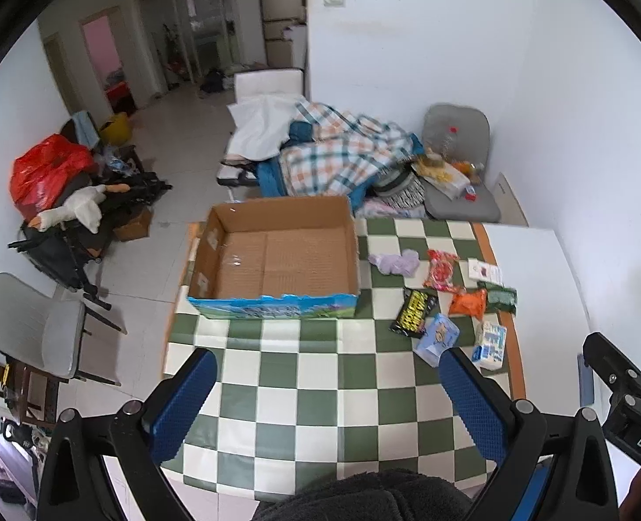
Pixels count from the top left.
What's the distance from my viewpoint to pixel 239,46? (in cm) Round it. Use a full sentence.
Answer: Looking through the camera, pixel 239,46 is about 285cm away.
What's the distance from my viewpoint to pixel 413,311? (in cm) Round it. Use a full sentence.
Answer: Looking through the camera, pixel 413,311 is about 55cm away.
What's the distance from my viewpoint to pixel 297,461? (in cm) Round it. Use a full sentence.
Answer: Looking through the camera, pixel 297,461 is about 41cm away.
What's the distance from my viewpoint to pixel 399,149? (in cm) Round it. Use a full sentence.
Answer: Looking through the camera, pixel 399,149 is about 112cm away.
